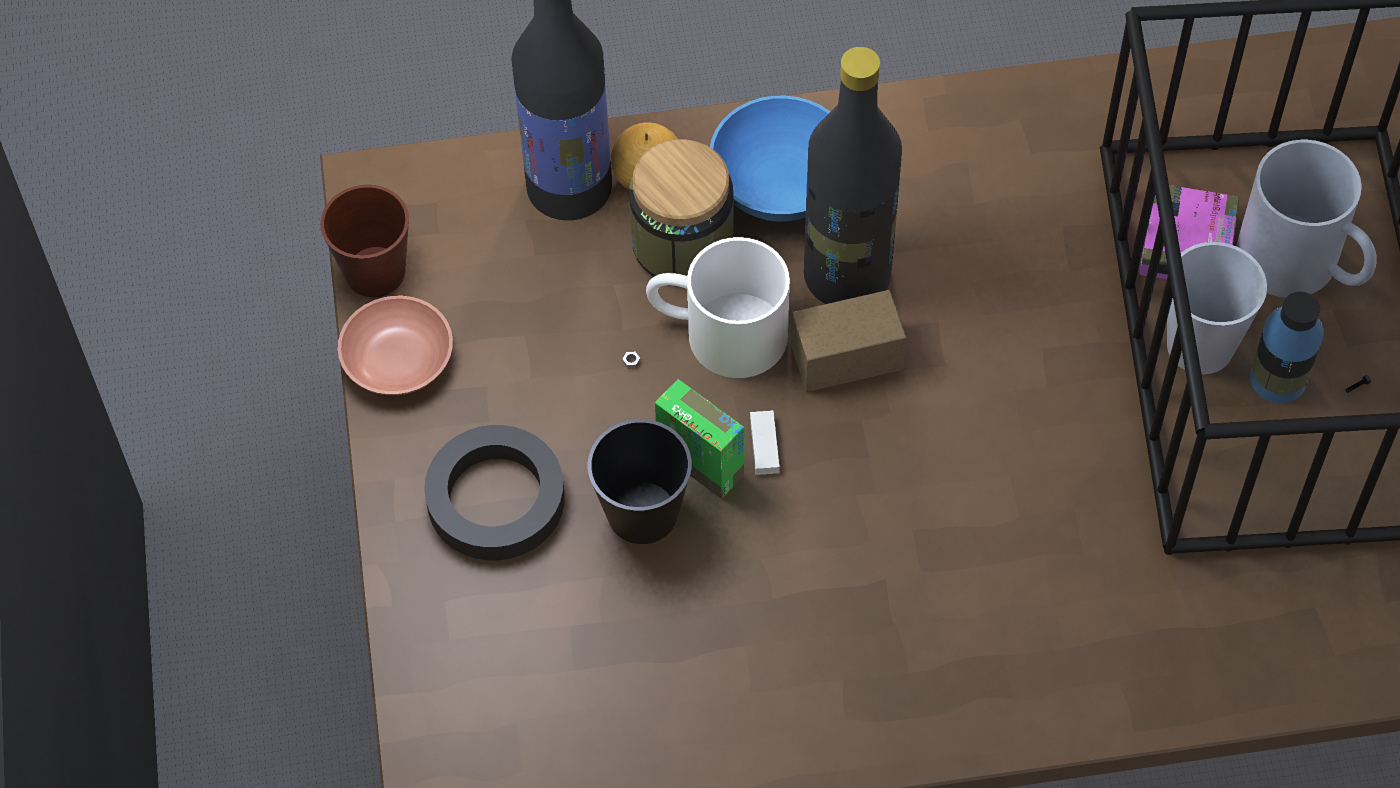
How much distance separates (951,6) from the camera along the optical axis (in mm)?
3338

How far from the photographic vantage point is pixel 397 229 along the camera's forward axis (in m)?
2.412

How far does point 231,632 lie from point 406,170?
673mm

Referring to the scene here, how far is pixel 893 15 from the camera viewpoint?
3332 millimetres

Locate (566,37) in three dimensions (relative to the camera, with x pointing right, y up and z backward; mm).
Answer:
(-108, 288, -2273)

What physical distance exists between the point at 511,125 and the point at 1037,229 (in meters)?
0.971

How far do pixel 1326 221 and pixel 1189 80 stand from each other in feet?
0.640

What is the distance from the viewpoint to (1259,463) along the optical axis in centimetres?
216.3

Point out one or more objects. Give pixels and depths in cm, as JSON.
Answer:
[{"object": "mug", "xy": [1309, 197], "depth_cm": 242.3}, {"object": "cup", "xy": [640, 478], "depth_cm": 232.2}]

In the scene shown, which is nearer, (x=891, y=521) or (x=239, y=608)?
(x=891, y=521)

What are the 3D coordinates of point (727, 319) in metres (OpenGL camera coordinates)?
(0.024, 0.064, -2.405)

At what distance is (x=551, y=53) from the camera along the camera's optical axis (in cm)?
227.9

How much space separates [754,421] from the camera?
2346 millimetres

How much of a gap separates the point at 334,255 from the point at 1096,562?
2.251ft

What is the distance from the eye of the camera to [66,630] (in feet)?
7.991

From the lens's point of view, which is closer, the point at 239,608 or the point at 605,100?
the point at 605,100

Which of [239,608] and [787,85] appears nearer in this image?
[239,608]

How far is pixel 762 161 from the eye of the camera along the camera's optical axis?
2.486 meters
